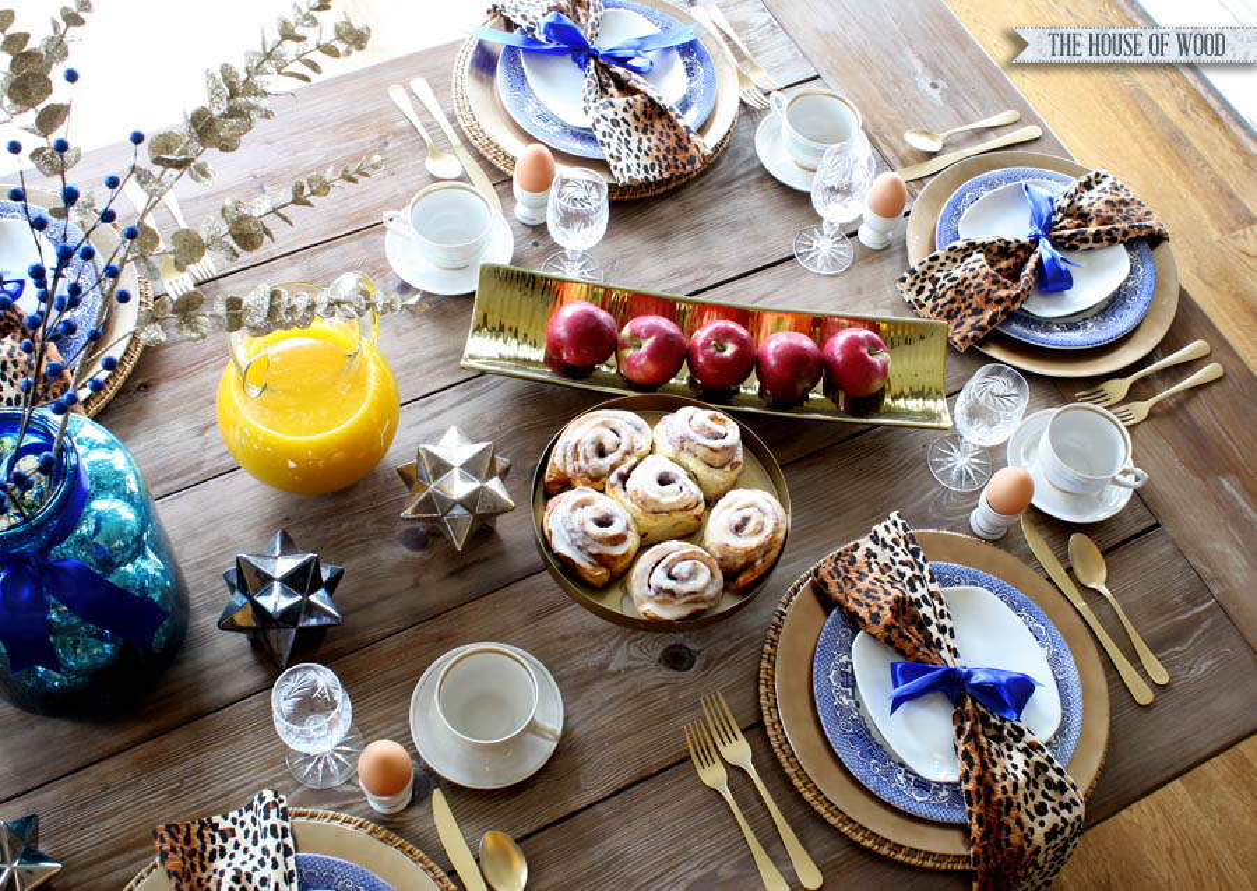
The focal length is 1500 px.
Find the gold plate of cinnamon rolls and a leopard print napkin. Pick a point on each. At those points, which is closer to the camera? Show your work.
Gold plate of cinnamon rolls: pixel (658, 511), depth ≈ 149.0 cm
Leopard print napkin: pixel (1016, 263), depth ≈ 177.3 cm
Comparison: 149.0 < 177.3
Answer: gold plate of cinnamon rolls
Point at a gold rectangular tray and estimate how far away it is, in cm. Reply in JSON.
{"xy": [541, 292], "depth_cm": 168.9}
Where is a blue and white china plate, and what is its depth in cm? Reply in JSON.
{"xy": [879, 754], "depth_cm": 147.7}
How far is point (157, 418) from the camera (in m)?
1.625
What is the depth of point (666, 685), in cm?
152.2
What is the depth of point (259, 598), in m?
1.462
